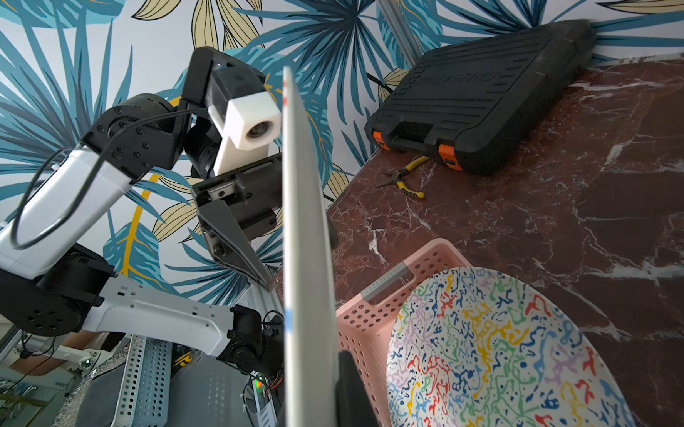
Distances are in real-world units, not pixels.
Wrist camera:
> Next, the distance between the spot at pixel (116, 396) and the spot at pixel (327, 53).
0.960 m
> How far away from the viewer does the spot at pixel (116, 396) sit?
0.594 m
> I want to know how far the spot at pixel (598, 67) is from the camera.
0.467 m
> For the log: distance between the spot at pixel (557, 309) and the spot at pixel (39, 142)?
0.854 m
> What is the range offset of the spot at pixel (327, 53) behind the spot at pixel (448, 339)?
0.361 m
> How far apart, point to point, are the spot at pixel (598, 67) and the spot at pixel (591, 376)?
0.493 m
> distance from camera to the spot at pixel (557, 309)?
0.232 m
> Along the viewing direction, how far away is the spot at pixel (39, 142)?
0.480 m
